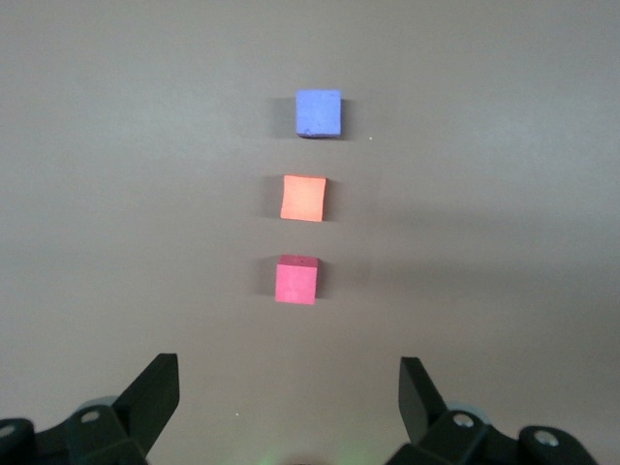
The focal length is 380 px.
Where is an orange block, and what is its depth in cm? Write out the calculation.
Location: (302, 198)
Edges: (301, 219), (305, 176)
Size in the image = sqrt((305 - 301)**2 + (219 - 176)**2) = 43 px
Physical size ~ 6.3 cm
Distance from the camera = focal length * physical size / size in the image = 380 * 6.3 / 43 = 55.7 cm
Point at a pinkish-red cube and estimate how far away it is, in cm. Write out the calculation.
Location: (295, 281)
Edges: (294, 303), (298, 256)
Size in the image = sqrt((298 - 294)**2 + (303 - 256)**2) = 47 px
Physical size ~ 7.4 cm
Distance from the camera = focal length * physical size / size in the image = 380 * 7.4 / 47 = 59.8 cm
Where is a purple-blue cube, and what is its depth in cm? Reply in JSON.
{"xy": [318, 112], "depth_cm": 51.6}
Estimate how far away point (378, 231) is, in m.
0.605
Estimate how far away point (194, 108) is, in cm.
57.2
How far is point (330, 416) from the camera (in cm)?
67.2
